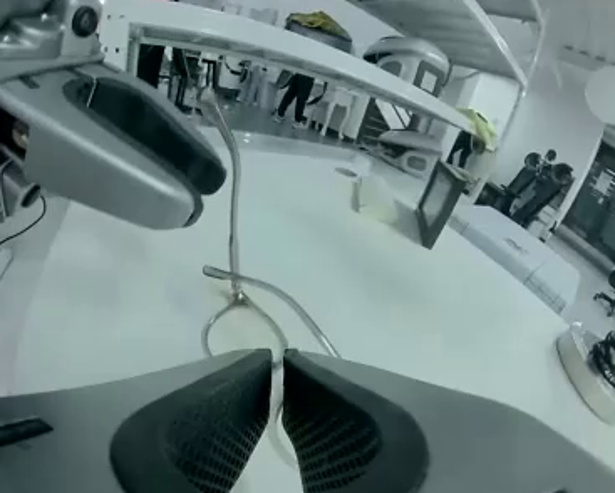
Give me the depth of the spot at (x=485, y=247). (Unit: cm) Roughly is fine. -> 86cm
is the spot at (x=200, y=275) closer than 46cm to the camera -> yes
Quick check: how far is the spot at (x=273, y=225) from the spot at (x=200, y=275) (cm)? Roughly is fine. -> 12cm
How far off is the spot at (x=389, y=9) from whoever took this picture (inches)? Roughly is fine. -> 34in
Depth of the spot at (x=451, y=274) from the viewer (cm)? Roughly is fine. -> 32cm
